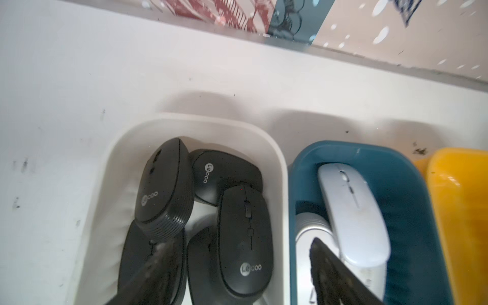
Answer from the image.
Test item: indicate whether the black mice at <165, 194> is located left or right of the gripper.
Left for the black mice at <165, 194>.

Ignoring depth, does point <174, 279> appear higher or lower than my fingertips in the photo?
Point <174, 279> is lower in the photo.

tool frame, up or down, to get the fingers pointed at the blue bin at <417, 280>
You'd move down.

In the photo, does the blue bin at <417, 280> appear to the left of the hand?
no

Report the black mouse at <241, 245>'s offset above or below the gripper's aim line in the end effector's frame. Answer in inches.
It's 2.0 inches down.

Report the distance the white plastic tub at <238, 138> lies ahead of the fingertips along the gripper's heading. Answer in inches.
Roughly 4.3 inches ahead of the tips.

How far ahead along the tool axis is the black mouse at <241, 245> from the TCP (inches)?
Close to 1.4 inches.

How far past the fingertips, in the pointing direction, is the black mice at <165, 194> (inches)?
Roughly 2.1 inches ahead of the tips.

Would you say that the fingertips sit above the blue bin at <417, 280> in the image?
Yes.

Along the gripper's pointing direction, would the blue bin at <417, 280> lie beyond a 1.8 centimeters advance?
yes

